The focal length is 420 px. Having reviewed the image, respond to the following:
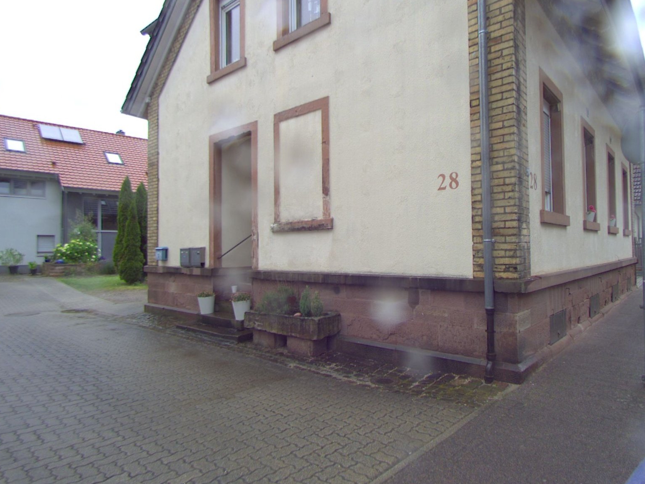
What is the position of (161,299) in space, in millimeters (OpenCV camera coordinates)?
(-3940, 1364, 10361)

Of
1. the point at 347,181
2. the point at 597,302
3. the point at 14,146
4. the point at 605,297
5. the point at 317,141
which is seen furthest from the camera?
the point at 14,146

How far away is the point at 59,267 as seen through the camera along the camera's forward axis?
2082 cm

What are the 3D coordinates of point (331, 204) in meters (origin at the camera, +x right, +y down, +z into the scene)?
(0.14, -0.58, 6.55)

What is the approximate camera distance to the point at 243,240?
935 cm

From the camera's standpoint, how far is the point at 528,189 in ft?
15.8

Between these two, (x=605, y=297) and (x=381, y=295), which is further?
(x=605, y=297)

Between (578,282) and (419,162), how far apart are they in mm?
3532

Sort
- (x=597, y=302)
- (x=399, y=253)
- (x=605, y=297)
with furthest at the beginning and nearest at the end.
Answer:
(x=605, y=297) > (x=597, y=302) > (x=399, y=253)

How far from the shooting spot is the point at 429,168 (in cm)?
541

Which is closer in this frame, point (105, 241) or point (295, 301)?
point (295, 301)

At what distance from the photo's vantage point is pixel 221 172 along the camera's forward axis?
896 centimetres

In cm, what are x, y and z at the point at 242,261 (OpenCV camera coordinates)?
(-177, 42, 942)

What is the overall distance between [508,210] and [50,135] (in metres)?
31.8

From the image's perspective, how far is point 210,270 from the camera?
28.8 feet

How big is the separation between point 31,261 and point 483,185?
2408 centimetres

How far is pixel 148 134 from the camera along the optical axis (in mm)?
10869

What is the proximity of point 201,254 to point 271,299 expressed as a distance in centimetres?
292

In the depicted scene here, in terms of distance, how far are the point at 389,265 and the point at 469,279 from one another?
1.21 meters

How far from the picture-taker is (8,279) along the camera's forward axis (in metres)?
19.5

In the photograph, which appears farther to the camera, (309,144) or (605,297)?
(605,297)

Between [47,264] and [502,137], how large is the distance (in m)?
22.9

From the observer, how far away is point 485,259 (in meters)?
4.82
